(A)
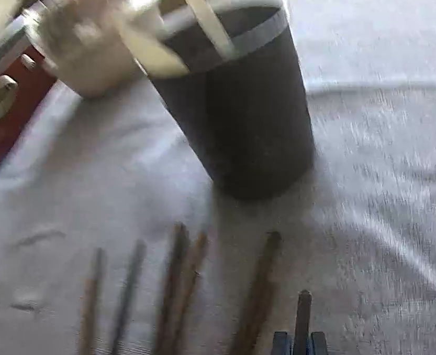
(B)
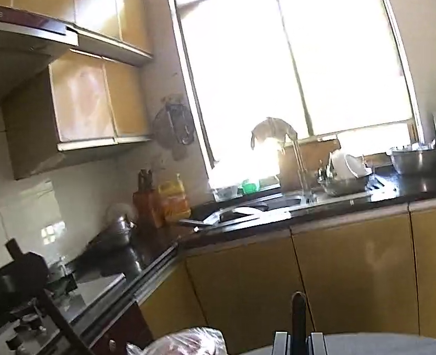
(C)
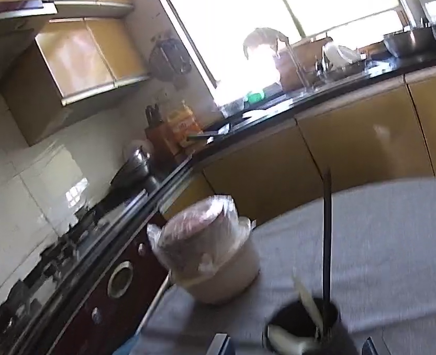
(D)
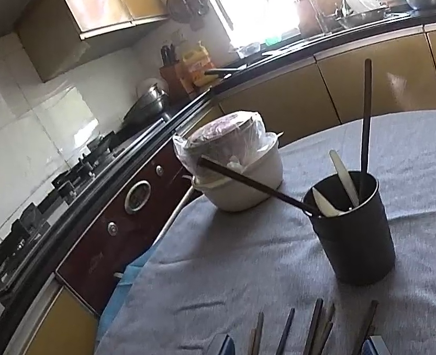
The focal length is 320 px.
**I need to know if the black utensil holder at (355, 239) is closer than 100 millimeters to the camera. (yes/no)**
No

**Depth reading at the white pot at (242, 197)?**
567 millimeters

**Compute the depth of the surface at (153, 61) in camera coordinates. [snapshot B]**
1754 millimeters

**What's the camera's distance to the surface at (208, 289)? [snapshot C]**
525 millimeters

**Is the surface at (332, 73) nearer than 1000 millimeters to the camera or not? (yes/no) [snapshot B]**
No

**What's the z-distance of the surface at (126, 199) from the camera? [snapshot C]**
1487 millimeters

